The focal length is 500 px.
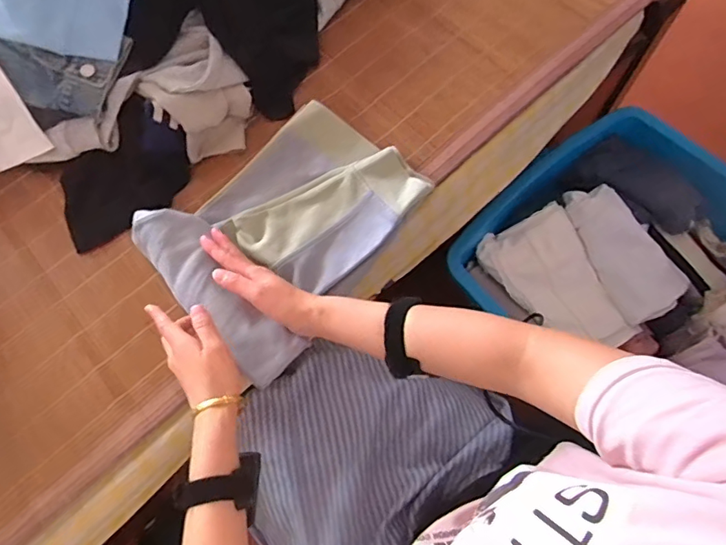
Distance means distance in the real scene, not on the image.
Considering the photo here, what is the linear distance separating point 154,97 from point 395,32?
1.144ft

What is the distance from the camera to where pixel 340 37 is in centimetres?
73.0

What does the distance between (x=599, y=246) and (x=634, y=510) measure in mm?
576

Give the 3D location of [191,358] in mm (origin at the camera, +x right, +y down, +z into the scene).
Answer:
(-172, 86, 500)

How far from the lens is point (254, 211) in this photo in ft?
2.047

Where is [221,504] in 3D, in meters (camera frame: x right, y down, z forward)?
(-0.124, 0.204, 0.438)

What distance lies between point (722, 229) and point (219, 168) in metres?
0.790

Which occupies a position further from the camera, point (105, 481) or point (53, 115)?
point (53, 115)

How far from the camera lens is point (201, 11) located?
67.7 cm

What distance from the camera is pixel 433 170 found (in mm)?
635

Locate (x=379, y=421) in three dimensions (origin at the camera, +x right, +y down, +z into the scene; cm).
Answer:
(1.9, 17.4, 58.2)

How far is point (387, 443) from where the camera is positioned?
22.63 inches

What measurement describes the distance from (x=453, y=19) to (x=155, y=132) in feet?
1.473

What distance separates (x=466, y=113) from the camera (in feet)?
2.169

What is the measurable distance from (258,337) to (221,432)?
10.7 cm

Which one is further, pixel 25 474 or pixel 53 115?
pixel 53 115

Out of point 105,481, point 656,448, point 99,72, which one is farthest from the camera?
point 99,72

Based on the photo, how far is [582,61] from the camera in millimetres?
709

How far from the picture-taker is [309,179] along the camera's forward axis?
64.7 centimetres

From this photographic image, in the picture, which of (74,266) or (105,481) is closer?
(105,481)

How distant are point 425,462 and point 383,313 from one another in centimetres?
19.9

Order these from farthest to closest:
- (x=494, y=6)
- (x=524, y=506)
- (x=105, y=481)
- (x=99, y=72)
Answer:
(x=494, y=6) > (x=99, y=72) > (x=105, y=481) > (x=524, y=506)

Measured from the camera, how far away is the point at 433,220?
660 millimetres
